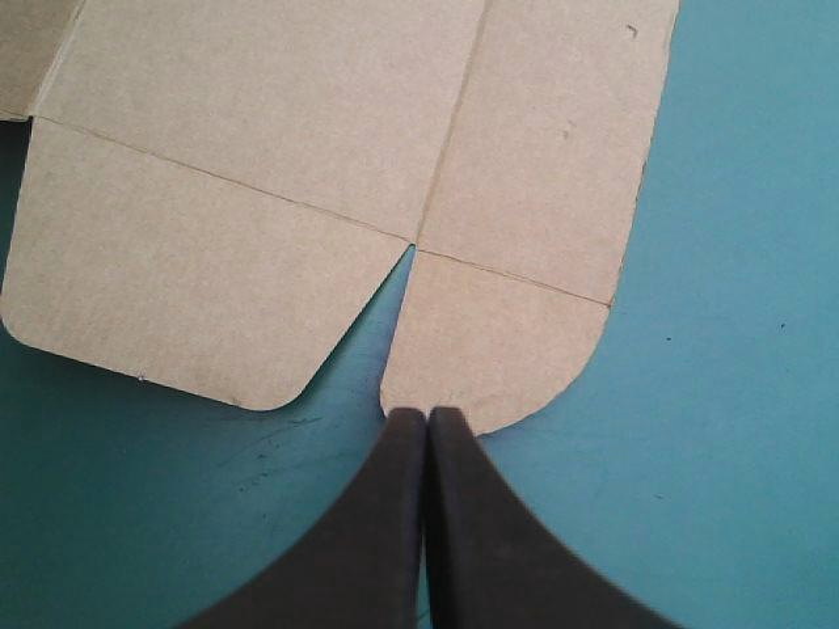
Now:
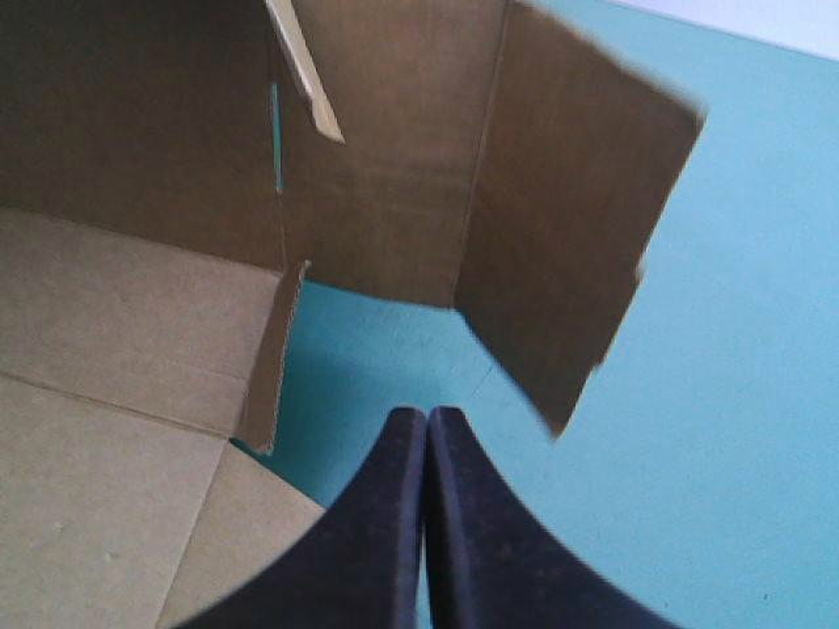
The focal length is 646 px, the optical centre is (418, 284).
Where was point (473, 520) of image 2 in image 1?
on the gripper
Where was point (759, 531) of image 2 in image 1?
[777, 261]
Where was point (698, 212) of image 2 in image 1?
out of view
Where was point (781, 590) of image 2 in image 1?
[797, 324]
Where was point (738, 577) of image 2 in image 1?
[748, 312]
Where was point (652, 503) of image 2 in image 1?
[652, 237]
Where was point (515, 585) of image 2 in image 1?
on the gripper
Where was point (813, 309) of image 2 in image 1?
out of view
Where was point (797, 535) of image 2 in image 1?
[821, 264]
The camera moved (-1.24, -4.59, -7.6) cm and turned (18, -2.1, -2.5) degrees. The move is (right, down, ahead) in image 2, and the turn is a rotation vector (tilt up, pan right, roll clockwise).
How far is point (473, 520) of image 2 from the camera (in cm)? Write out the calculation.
Same point in image 1: it moves with the camera, so can't triangulate
Depth by eye: about 8.1 cm
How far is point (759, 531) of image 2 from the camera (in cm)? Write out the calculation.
Same point in image 1: (777, 261)
Lens distortion: small
Corrected for the turn = (777, 261) rotated by (-18, 2.1, 2.5) degrees = (822, 488)
Parallax in x = 822 - 759 = 63 px
Pixels from centre = 822 - 418 = 404 px
Depth = (focal length * move right - pixels from centre * move ahead) / parallax = (646 * (-1.24) - 404 * (-7.6)) / 63 = (-801.04 - (-3070.4)) / 63 = 2269.36 / 63 = 36.0 cm
